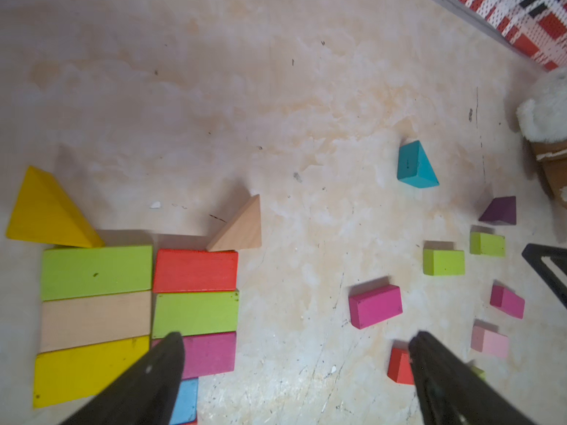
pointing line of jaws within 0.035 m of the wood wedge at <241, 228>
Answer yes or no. no
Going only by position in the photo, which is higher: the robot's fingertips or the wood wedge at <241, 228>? the wood wedge at <241, 228>
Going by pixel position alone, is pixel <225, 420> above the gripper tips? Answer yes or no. no
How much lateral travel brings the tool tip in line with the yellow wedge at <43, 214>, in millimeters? 149 mm to the left
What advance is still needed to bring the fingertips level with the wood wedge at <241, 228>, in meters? roughly 0.10 m
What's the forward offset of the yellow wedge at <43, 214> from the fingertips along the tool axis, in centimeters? roughly 7 cm
